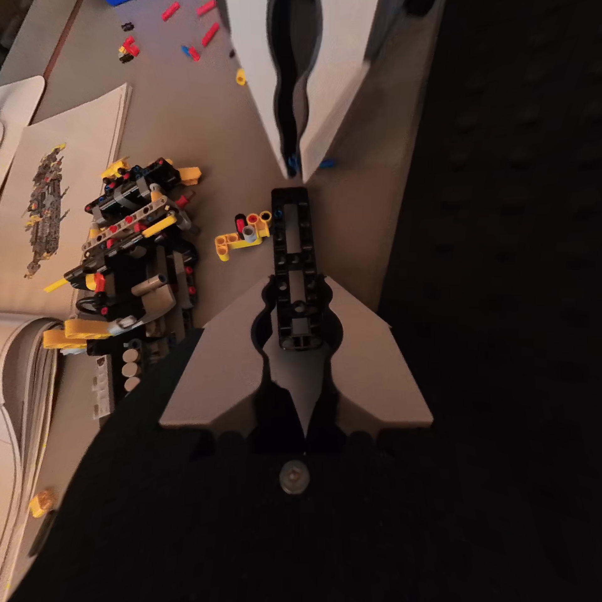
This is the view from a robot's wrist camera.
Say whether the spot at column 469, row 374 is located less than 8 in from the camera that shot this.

yes

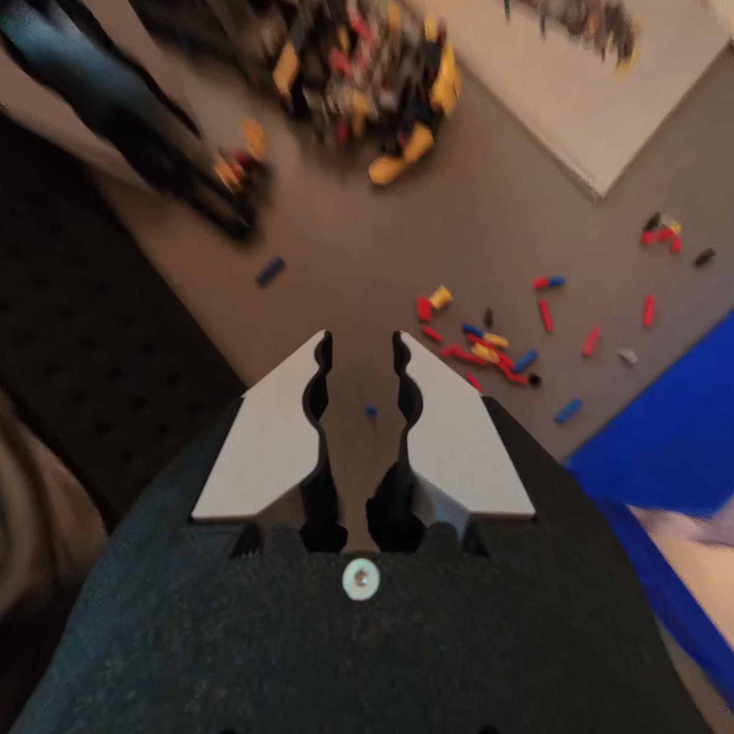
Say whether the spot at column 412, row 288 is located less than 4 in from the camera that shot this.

no

